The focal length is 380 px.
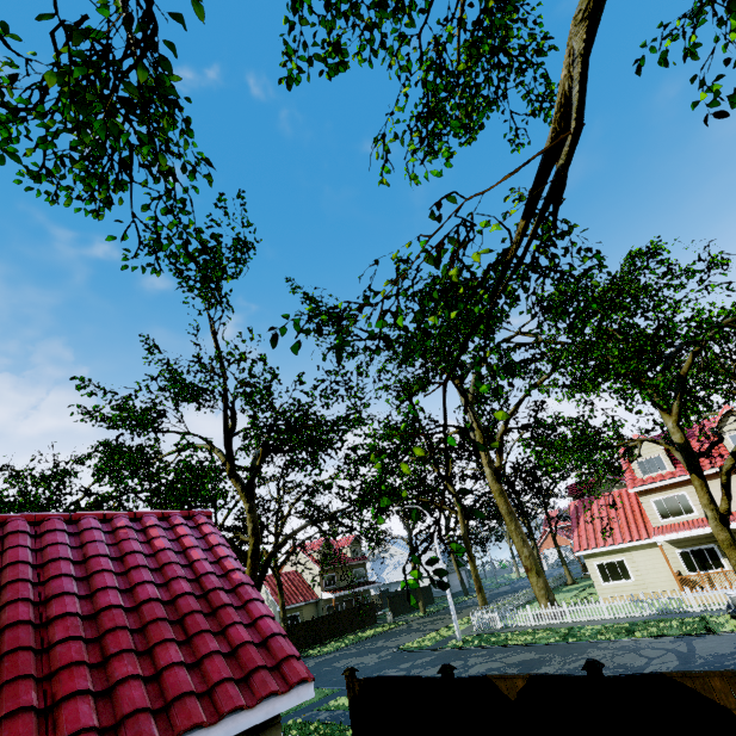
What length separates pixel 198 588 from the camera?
689cm

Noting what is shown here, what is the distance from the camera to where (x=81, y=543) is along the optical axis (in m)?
6.89

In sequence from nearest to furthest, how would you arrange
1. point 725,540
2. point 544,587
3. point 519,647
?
point 725,540, point 519,647, point 544,587

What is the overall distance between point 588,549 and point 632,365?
22.4 meters

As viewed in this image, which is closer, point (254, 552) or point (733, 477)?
point (254, 552)

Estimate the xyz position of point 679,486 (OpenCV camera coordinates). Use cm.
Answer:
(1927, 733, 2333)

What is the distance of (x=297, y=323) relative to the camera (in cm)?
294

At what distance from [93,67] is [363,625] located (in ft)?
152

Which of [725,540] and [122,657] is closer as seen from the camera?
[122,657]

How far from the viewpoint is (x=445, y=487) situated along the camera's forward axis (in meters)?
3.20

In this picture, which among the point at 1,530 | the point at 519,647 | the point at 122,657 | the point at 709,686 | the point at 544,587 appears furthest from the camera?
the point at 544,587

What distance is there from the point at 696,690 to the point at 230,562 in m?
8.05

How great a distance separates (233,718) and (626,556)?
28519mm

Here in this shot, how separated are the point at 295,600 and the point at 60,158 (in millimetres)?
43964

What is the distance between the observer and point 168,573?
22.6 feet

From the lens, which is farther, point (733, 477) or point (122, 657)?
point (733, 477)

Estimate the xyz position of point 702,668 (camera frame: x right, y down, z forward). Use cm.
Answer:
(1127, 1015, 1266)

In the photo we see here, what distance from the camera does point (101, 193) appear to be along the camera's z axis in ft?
25.9

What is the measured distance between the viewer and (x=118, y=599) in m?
5.96

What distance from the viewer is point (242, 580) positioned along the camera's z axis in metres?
7.37

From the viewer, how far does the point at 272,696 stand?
216 inches

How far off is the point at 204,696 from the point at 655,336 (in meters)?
13.3

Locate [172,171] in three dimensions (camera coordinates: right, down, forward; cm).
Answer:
(-411, -413, 812)
